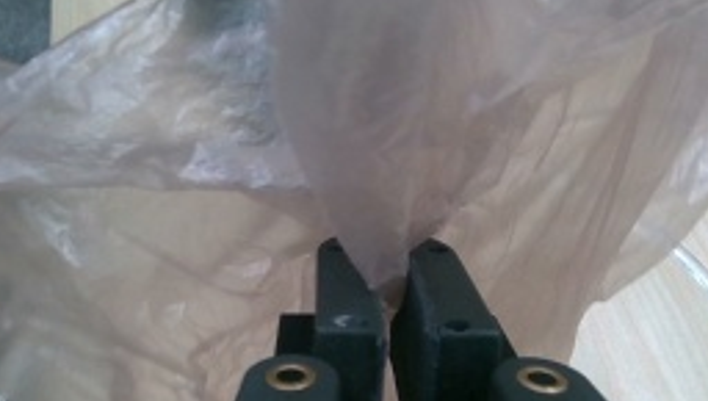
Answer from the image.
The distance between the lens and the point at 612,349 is 11.8 in.
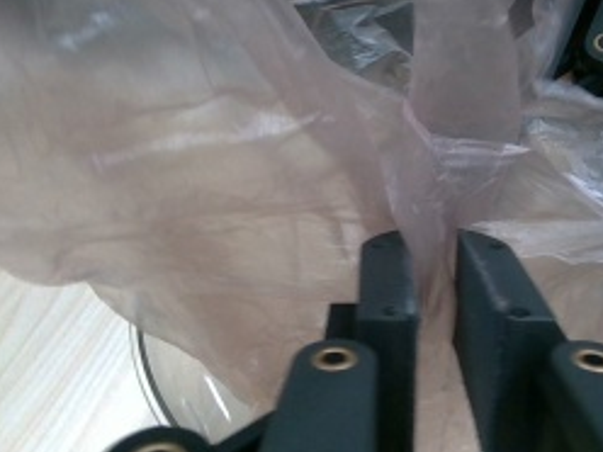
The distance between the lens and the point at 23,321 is 14.1 in.
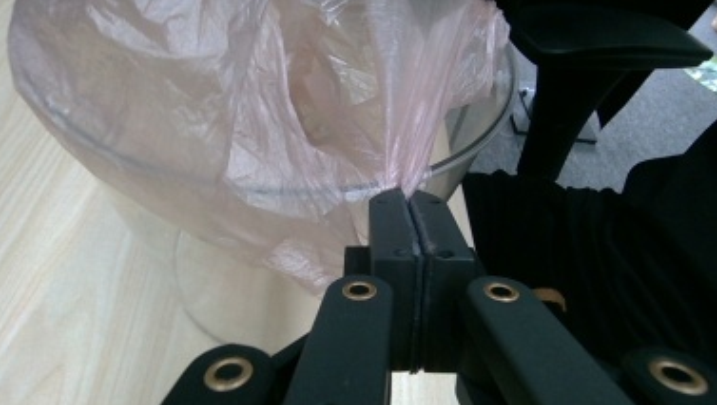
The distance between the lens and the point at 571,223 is 15.4 in.
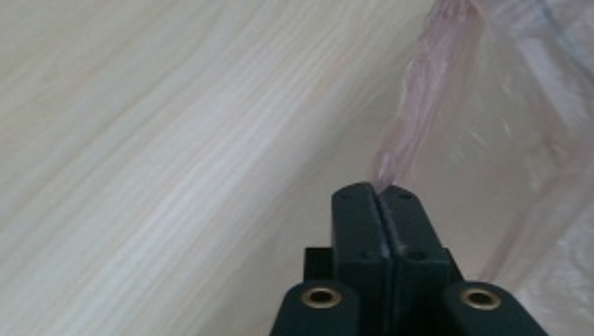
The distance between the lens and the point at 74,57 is 11.5 in.
